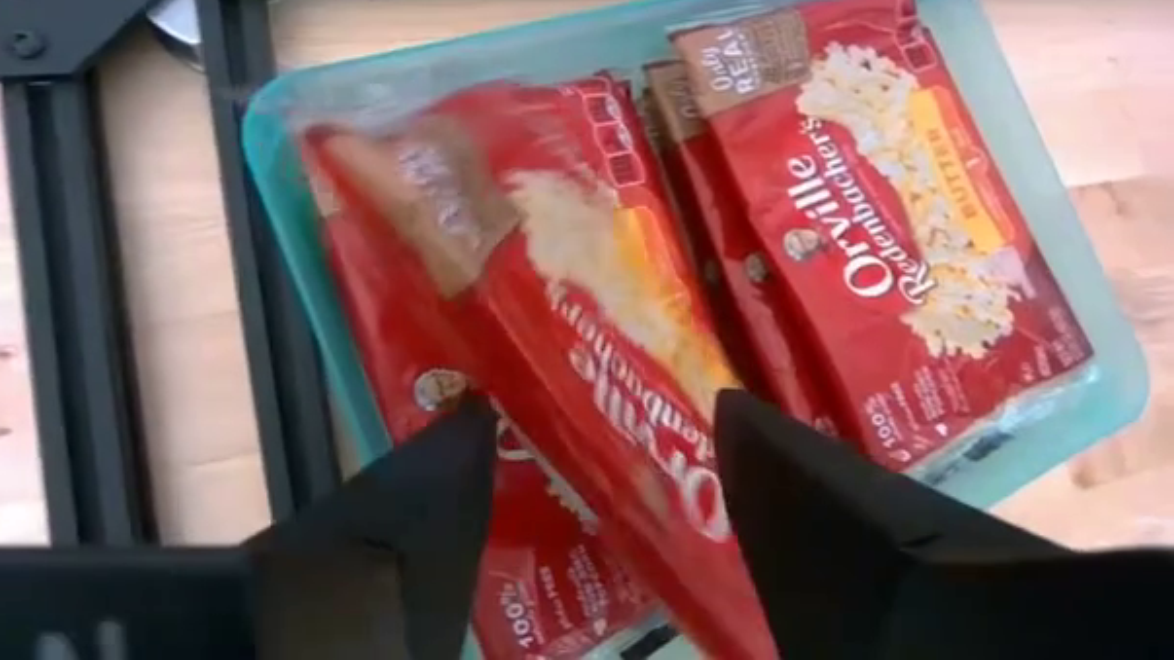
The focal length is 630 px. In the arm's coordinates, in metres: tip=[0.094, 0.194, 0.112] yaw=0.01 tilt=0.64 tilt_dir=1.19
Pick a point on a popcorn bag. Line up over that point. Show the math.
Popcorn bag: at (571, 328)
Spot straight below the gripper: (545, 438)
Offset right in the picture ≈ 0.006 m
Offset up in the picture ≈ 0.027 m
Picture right, in the arm's axes = (cos(yaw), sin(yaw)) = (cos(0.01), sin(0.01)) = (1.000, 0.010)
Picture up, in the arm's axes = (-sin(yaw), cos(yaw)) = (-0.010, 1.000)
Move = offset right × picture right + offset up × picture up = 0.006 × (1.000, 0.010) + 0.027 × (-0.010, 1.000) = (0.006, 0.027) m
Target = tip + move = (0.094, 0.194) + (0.006, 0.027) = (0.100, 0.221) m
Length of the move = √(0.006² + 0.027²) = 0.028 m
Lined up before the move (within 0.02 m)? 0.028 ≥ 0.02, so no
